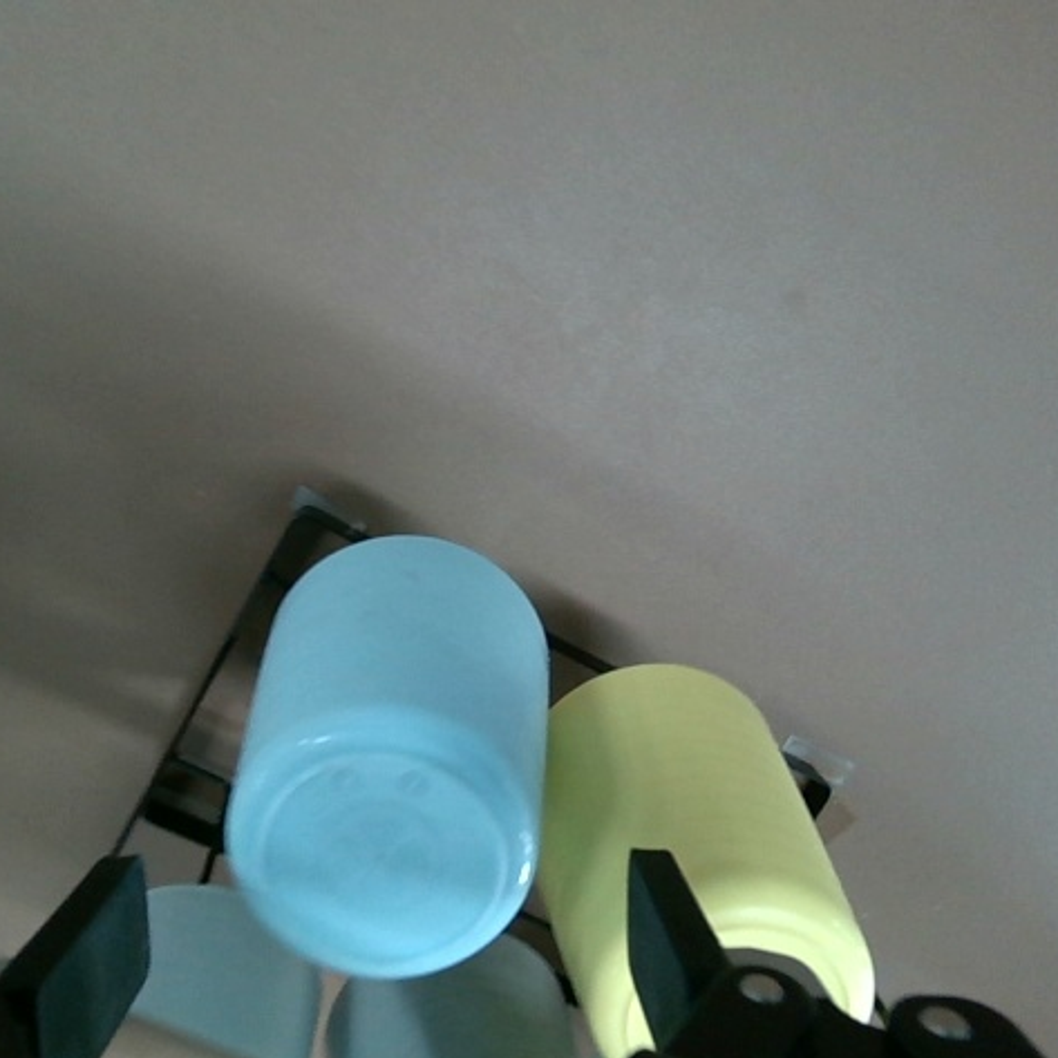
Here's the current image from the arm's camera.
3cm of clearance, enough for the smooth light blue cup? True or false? False
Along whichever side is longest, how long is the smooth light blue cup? At its longest, the smooth light blue cup measures roughly 10cm.
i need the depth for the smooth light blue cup The camera is separated from the smooth light blue cup by 17cm.
